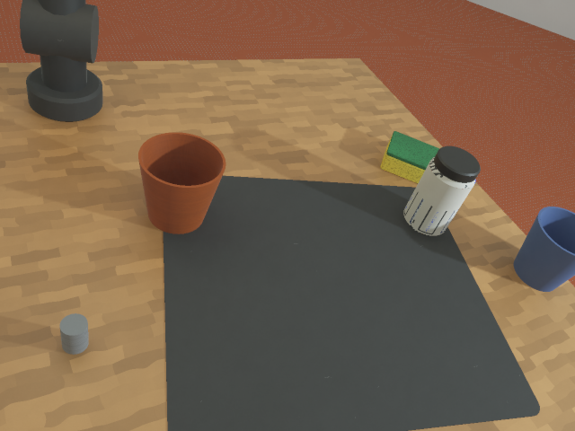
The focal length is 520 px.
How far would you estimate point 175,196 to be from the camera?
0.538m

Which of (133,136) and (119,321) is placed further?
(133,136)

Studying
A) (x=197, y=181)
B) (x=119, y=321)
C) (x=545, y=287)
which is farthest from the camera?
(x=545, y=287)

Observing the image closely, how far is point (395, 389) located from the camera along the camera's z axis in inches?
20.33

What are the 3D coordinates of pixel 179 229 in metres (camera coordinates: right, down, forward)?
(-0.120, 0.015, 0.587)

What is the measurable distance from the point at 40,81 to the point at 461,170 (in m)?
0.534

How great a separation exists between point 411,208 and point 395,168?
10.3 cm

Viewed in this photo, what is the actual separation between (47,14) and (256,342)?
434mm

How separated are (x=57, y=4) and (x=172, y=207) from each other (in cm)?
27.1

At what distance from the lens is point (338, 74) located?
0.952 metres

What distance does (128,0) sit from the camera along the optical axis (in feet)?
8.064

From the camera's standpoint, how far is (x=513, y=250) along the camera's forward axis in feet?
2.343

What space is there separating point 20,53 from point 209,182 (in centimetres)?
177.6

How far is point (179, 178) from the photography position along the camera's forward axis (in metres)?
0.619

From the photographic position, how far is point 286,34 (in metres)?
2.604

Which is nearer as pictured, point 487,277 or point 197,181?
point 197,181

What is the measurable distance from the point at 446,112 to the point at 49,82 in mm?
2080

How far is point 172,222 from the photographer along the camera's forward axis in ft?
1.887

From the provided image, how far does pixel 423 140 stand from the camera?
86.1cm

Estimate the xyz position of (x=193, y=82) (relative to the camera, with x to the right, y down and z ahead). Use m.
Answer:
(-0.145, -0.207, 0.820)

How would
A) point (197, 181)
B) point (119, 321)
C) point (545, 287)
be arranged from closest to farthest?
point (119, 321) → point (197, 181) → point (545, 287)

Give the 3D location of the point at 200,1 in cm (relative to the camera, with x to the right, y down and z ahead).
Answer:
(-43.2, -106.9, 263.4)

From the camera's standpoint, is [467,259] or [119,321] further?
[467,259]
